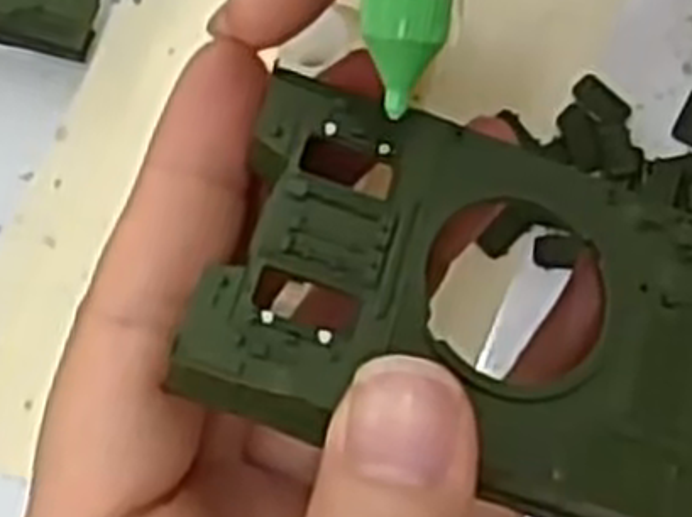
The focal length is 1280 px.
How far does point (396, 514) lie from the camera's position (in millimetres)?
155

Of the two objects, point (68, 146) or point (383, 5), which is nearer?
point (383, 5)

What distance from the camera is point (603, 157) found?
29.3 centimetres

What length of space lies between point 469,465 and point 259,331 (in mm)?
31

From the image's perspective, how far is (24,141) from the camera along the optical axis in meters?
0.30

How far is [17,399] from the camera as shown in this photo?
0.28m

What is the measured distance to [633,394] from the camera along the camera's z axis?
174 millimetres

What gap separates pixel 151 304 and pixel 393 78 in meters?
0.04

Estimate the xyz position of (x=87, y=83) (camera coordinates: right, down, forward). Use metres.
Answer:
(-0.061, -0.041, 0.302)

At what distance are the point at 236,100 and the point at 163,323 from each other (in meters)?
0.03

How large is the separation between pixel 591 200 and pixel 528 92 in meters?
0.12

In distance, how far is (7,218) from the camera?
29.4 centimetres

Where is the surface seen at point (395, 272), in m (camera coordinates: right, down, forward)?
(0.007, 0.002, 0.171)

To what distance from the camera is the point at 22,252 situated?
0.29 metres

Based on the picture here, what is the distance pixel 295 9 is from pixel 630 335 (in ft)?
0.21

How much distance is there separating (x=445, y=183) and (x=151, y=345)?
4.5 centimetres

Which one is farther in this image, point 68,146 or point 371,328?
point 68,146

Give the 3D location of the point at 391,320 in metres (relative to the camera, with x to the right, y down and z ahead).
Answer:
(0.006, 0.008, 0.168)

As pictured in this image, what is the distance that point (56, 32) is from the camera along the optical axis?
0.29 meters

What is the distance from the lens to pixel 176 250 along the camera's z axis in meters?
0.17

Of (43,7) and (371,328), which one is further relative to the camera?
(43,7)
